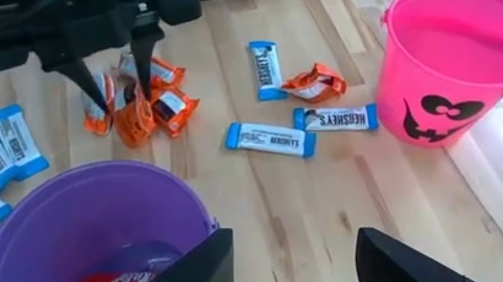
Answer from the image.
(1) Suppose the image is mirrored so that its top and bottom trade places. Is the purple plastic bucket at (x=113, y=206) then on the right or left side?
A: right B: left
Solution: B
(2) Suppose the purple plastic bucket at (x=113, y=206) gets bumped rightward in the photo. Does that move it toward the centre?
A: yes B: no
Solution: A
